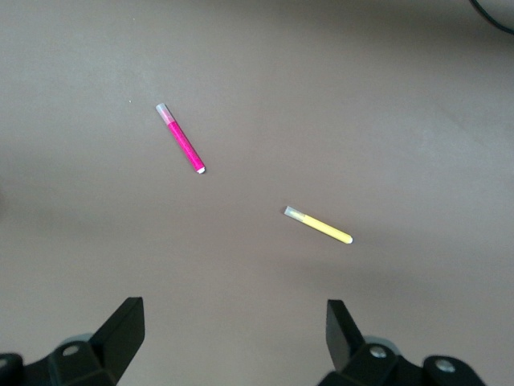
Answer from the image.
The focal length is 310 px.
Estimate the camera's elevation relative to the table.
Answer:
21.6 inches
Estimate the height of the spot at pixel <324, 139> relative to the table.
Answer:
0.0 inches
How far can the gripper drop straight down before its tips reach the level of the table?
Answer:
15.5 inches
